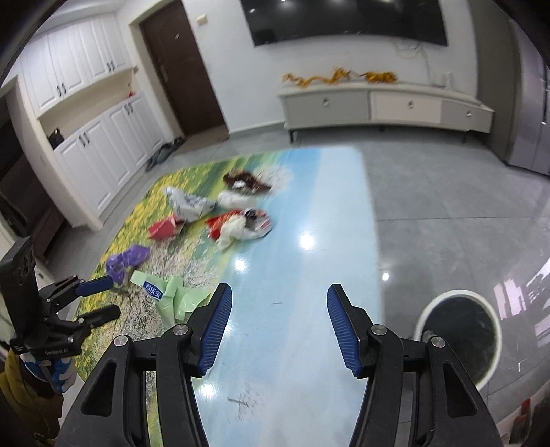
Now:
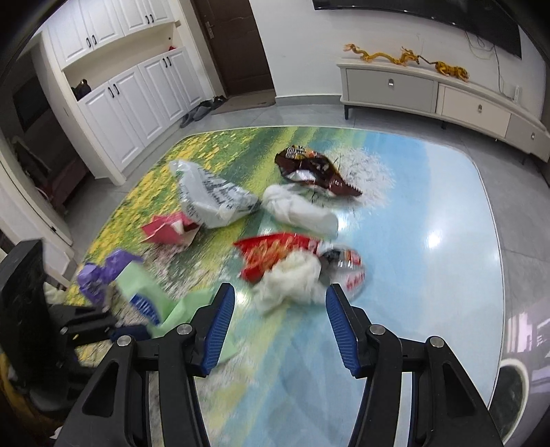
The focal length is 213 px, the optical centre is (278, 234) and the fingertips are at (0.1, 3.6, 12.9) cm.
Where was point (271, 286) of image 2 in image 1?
[223, 232]
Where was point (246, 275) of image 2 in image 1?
[212, 234]
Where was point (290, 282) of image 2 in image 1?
[231, 227]
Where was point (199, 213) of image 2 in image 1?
[183, 213]
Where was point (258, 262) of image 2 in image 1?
[217, 226]
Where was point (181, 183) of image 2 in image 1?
[172, 197]
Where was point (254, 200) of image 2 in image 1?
[213, 202]
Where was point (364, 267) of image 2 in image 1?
[270, 218]
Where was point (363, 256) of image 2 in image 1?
[270, 213]
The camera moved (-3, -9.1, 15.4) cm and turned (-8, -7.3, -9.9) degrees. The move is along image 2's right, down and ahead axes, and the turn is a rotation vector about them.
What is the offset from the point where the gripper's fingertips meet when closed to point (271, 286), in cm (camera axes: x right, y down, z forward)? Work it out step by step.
Match in image 1: (223, 232)
Lens distortion: small
Without the rotation = (223, 232) rotated by (8, 7.3, 9.9) degrees = (254, 195)
Shift in y = 195 - 286 = -91 px
Pixels from centre = 195 - 234 = -39 px
Depth = (focal length * move down - pixels from centre * move ahead) / shift = (213 * (-9.1) - (-39) * 15.4) / (-91) = (-1938.3 - (-600.6)) / (-91) = -1337.7 / (-91) = 14.7 cm
Right of the camera = (x - centre x) * depth / focal length = (271 - 278) * 14.7 / 213 = -0.5 cm
Down from the camera = (y - centre y) * depth / focal length = (286 - 234) * 14.7 / 213 = 3.6 cm
Offset = (right, down, depth) - fingertips = (-0.5, 3.6, 14.7) - (0.1, 3.6, 12.9) = (-0.6, 0.0, 1.8) cm
Between the fingers? no
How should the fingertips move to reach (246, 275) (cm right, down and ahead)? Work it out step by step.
Match in image 1: (212, 234)
Lens distortion: small
Without the rotation = (212, 234) rotated by (8, 7.3, 9.9) degrees = (244, 196)
Shift in y = 196 - 275 = -79 px
Pixels from centre = 196 - 234 = -38 px
Depth = (focal length * move down - pixels from centre * move ahead) / shift = (213 * (-9.1) - (-38) * 15.4) / (-79) = (-1938.3 - (-585.2)) / (-79) = -1353.1 / (-79) = 17.1 cm
Right of the camera = (x - centre x) * depth / focal length = (246 - 278) * 17.1 / 213 = -2.6 cm
Down from the camera = (y - centre y) * depth / focal length = (275 - 234) * 17.1 / 213 = 3.3 cm
Offset = (right, down, depth) - fingertips = (-2.6, 3.3, 17.1) - (0.1, 3.6, 12.9) = (-2.7, -0.3, 4.2) cm
Between the fingers? no
